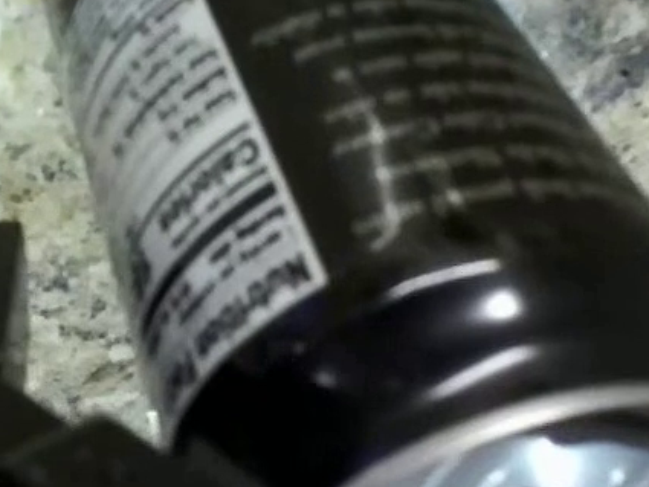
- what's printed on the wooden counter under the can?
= the surface isn't wooden, it looks like speckled stone, and there's no printing visible on it.
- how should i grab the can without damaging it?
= grip it gently but firmly around its rounded sides so you don't dent or crush it.
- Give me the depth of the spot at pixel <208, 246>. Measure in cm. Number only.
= 13.0
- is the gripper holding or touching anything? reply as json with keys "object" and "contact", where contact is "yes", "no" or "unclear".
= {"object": "can", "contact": "unclear"}
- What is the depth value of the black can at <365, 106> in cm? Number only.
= 13.3
